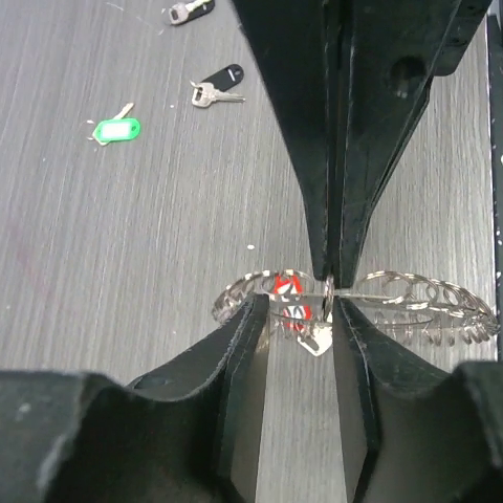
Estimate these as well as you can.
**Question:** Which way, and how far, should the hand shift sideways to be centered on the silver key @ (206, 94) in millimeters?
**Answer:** From here, 91 millimeters to the left.

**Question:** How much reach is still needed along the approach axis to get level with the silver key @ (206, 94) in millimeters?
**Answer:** Still 283 millimeters.

